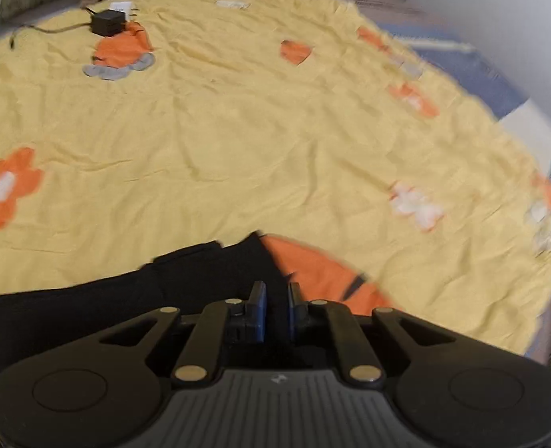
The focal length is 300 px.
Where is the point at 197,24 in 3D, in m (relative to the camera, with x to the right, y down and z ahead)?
(-0.134, -0.338, 0.413)

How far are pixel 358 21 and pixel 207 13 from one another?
39.6 cm

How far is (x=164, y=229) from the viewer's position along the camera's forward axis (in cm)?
22.0

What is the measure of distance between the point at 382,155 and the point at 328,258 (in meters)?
0.157

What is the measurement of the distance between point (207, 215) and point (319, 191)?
0.335 ft

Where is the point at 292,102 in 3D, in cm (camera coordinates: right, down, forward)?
(2.0, -14.3, 33.3)

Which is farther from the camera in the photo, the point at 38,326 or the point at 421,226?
the point at 421,226

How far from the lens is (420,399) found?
4.9cm

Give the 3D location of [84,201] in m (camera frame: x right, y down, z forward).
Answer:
(-0.162, -0.018, 0.215)

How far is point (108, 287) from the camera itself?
17.8 cm

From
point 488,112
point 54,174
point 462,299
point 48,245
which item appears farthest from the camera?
point 488,112

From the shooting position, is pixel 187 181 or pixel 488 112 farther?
pixel 488 112

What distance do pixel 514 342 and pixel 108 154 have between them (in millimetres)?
461

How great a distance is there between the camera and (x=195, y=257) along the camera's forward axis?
20.6cm

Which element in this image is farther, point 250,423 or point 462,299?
point 462,299

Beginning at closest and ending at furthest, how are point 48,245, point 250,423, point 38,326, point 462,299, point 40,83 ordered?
1. point 250,423
2. point 38,326
3. point 48,245
4. point 462,299
5. point 40,83

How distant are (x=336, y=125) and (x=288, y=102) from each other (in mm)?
63

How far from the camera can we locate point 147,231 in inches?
8.50

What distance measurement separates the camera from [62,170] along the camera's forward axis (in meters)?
0.223

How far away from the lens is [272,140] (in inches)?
11.52

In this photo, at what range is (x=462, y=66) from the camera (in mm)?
777

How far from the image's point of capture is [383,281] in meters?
0.236

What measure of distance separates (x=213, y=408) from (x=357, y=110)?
14.69 inches
